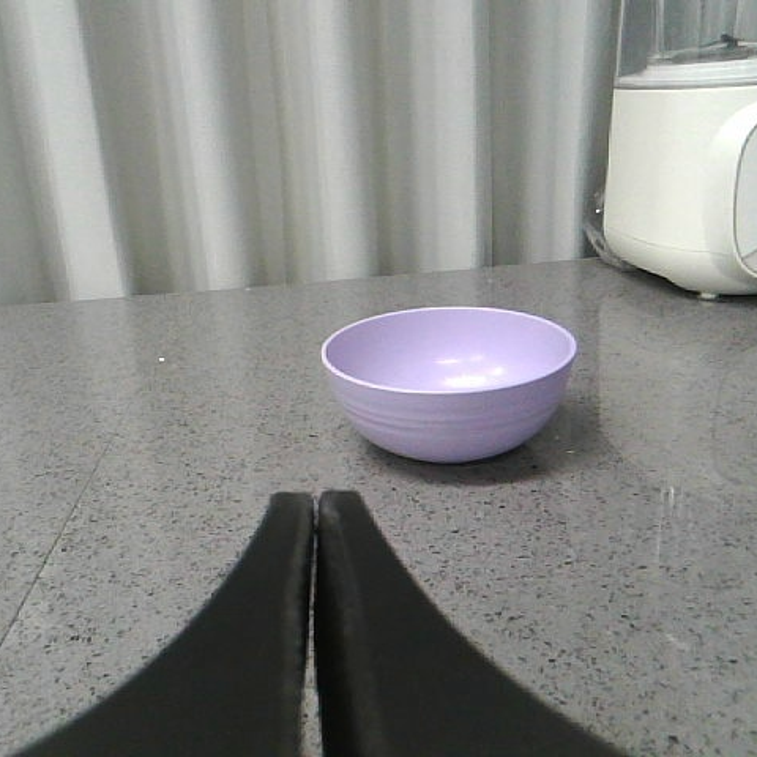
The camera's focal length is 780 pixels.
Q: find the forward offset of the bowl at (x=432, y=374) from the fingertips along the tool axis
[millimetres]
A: 341
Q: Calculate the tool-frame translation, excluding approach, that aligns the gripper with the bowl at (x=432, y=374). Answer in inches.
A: 2.9 right, then 4.4 down
